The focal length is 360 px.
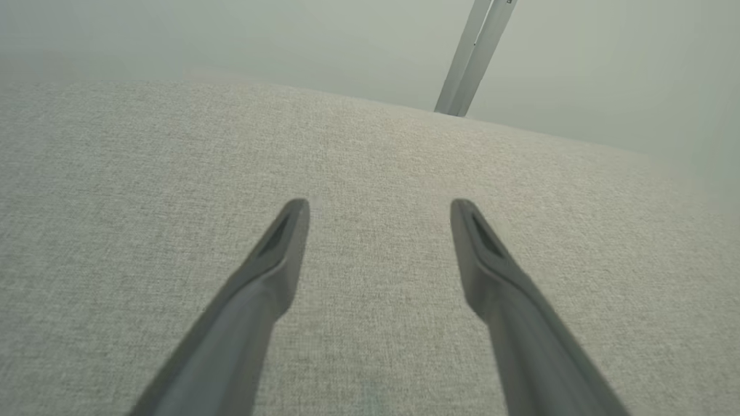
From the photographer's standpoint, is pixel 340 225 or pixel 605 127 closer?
pixel 340 225

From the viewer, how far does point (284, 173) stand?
0.235 metres

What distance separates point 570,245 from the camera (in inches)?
9.85

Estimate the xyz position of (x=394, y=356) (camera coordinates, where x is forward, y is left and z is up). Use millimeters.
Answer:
(162, -11, -67)

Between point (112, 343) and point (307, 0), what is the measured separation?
1.922 ft

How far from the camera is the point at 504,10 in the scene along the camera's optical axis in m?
0.615

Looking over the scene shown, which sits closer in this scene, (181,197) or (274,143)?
(181,197)

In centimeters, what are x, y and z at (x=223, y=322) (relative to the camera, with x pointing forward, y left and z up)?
(6.7, 2.8, -2.2)

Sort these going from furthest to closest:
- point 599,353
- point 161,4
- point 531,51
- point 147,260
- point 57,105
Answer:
1. point 531,51
2. point 161,4
3. point 57,105
4. point 599,353
5. point 147,260

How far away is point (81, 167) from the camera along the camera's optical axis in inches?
7.88

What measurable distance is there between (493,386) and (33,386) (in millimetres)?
182

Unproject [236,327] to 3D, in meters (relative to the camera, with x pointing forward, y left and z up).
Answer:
(0.068, 0.025, -0.023)

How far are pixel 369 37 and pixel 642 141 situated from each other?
0.711 metres

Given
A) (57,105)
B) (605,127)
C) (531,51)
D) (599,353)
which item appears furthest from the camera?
(605,127)

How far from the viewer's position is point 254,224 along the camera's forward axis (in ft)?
0.647

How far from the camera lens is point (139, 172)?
20.8cm

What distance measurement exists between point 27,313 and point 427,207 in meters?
0.211

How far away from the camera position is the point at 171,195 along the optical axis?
0.199m

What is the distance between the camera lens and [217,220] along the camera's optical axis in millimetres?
193

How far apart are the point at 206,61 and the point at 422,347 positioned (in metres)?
0.628

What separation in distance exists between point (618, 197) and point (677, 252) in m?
0.069

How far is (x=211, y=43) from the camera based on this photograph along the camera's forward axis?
0.589 meters

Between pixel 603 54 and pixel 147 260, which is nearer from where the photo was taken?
pixel 147 260
